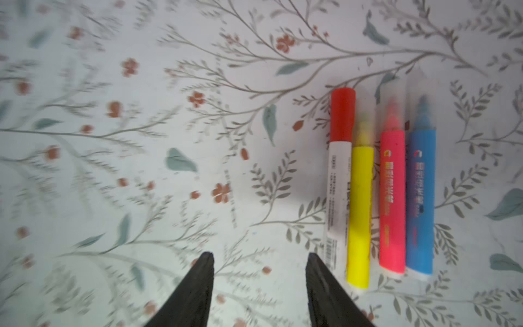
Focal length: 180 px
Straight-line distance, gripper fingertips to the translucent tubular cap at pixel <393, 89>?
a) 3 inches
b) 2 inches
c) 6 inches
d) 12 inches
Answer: c) 6 inches
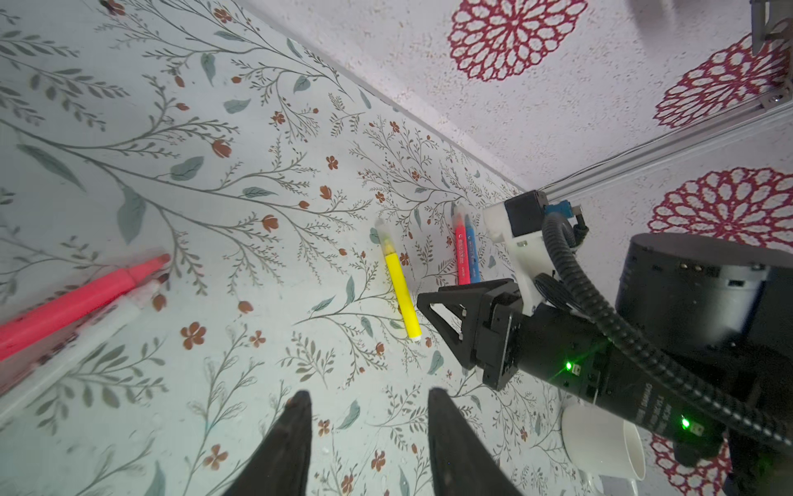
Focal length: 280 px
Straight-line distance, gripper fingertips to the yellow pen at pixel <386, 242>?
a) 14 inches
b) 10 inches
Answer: b) 10 inches
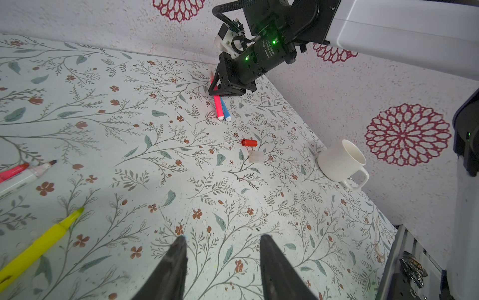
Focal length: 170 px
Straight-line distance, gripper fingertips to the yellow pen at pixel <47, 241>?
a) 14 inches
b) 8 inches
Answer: b) 8 inches
